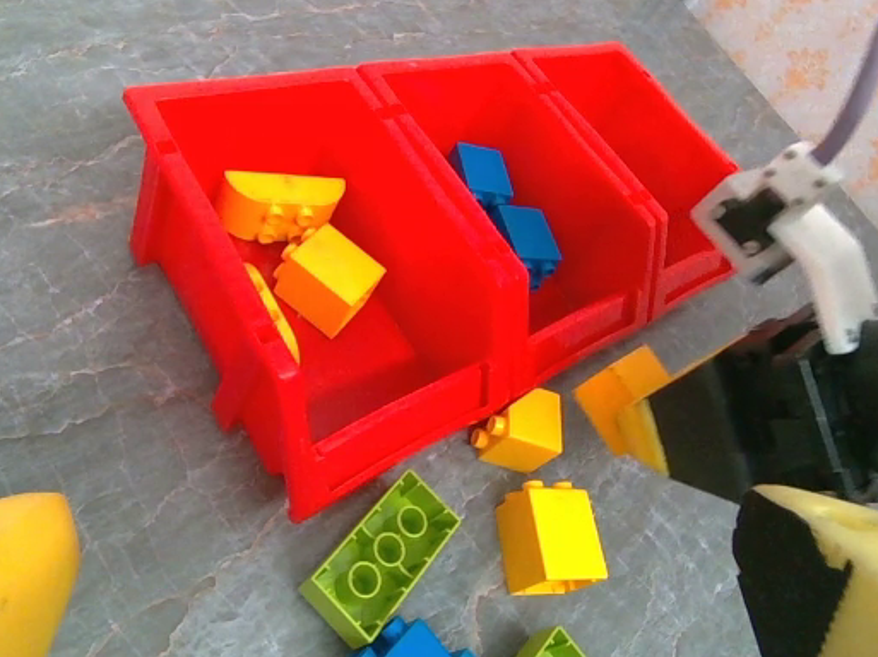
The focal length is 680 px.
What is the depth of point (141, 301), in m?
0.308
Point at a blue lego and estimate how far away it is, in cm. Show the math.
Pixel: (481, 170)
Edges: (465, 144), (507, 202)
Size in pixels = √((507 − 465)² + (202 − 144)²) = 72 px
Actual size ≈ 4.5 cm
Distance = focal length × actual size / size in pixels = 680 × 4.5 / 72 = 42.5 cm
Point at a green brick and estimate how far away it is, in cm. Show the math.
Pixel: (360, 585)
Edges: (329, 622), (441, 499)
Size in pixels = √((441 − 329)² + (622 − 499)²) = 166 px
Actual size ≈ 6.6 cm
Distance = focal length × actual size / size in pixels = 680 × 6.6 / 166 = 27.0 cm
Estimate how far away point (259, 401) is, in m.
0.268
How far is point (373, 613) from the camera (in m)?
0.254
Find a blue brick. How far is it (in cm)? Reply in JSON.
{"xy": [406, 654], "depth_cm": 23.7}
